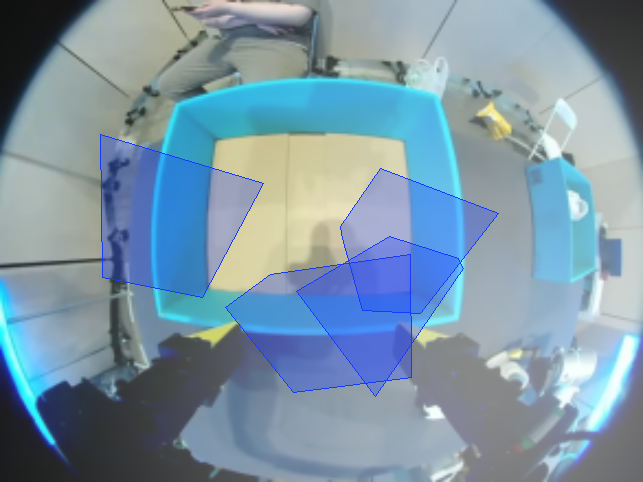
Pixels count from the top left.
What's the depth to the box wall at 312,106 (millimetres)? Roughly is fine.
257
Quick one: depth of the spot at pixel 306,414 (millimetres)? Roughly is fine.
344
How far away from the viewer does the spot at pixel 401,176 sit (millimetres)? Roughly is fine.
341
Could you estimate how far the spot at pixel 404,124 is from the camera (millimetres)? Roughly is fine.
282
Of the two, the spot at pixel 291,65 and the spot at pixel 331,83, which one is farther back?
spot at pixel 291,65
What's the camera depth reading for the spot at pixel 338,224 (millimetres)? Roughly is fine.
340
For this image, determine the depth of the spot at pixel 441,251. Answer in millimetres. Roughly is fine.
246
